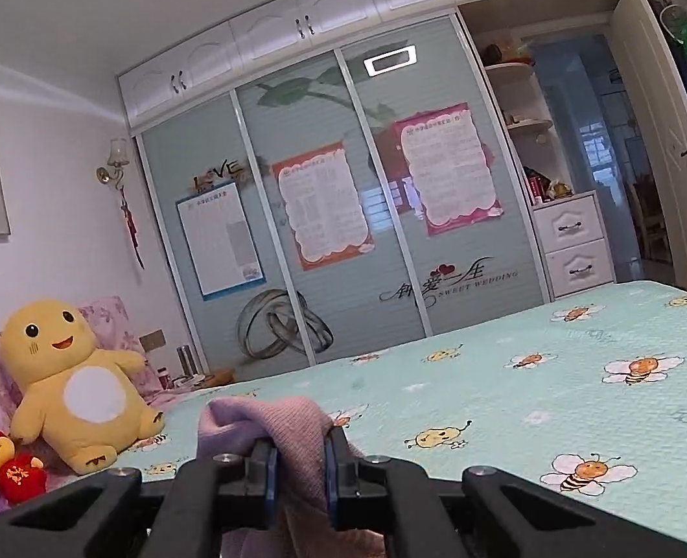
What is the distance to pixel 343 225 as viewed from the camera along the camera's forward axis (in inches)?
103.80

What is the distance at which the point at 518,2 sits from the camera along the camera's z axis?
2.386 m

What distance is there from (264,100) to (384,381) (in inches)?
75.31

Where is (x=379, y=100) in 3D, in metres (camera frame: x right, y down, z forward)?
(0.204, -0.969, 2.505)

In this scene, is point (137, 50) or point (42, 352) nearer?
point (42, 352)

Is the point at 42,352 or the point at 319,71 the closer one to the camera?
the point at 42,352

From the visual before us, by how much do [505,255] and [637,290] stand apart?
3.582ft

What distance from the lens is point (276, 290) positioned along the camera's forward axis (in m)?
2.737

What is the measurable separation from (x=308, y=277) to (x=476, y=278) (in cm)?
91.9

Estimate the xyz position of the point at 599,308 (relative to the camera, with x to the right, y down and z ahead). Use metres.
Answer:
(0.812, 0.078, 1.375)

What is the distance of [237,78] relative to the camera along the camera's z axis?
2.619m

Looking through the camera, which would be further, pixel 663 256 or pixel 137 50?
pixel 663 256

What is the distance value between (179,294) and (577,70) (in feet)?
11.841

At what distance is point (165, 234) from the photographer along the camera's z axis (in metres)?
2.825

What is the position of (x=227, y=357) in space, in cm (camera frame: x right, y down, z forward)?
(-70.1, 46.9, 283.5)

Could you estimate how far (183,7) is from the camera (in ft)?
7.759

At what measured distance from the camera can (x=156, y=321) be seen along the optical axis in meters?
2.566

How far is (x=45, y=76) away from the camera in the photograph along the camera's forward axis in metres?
2.081

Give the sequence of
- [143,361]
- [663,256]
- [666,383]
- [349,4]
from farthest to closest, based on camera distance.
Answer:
[663,256] → [349,4] → [143,361] → [666,383]

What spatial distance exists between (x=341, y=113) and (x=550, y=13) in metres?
1.571

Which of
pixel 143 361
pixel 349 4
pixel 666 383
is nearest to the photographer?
pixel 666 383

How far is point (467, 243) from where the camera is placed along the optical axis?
8.208 feet

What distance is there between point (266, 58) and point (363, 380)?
1997 mm
